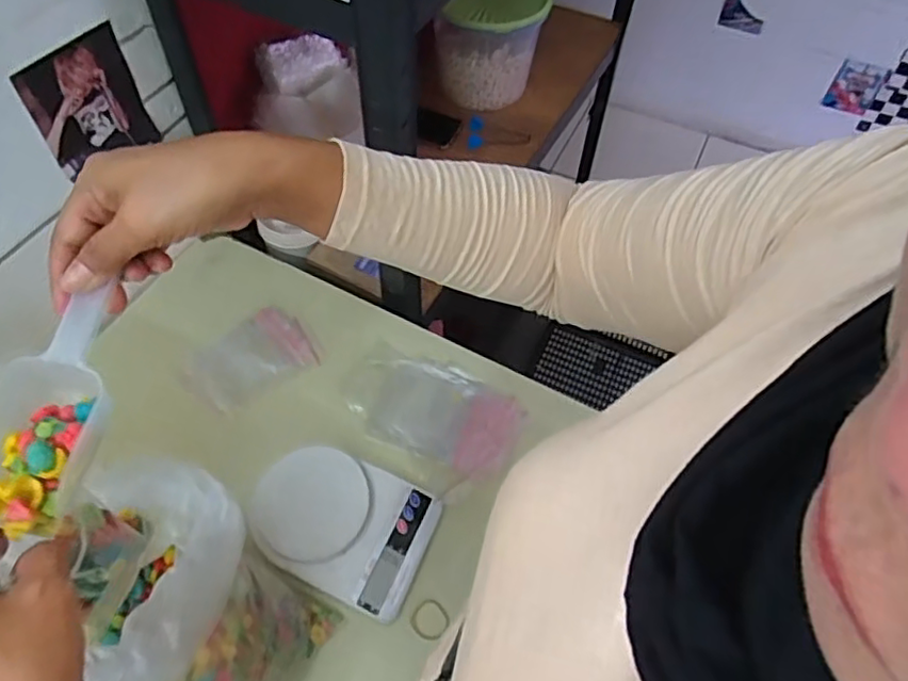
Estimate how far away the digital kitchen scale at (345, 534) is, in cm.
68.5
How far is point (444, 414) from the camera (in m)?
0.76
